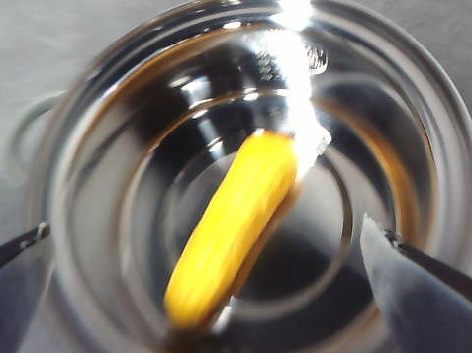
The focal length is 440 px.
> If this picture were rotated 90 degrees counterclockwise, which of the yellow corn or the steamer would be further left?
the steamer
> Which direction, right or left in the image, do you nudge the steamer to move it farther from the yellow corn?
left
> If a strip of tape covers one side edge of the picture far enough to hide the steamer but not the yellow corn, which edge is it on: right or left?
left
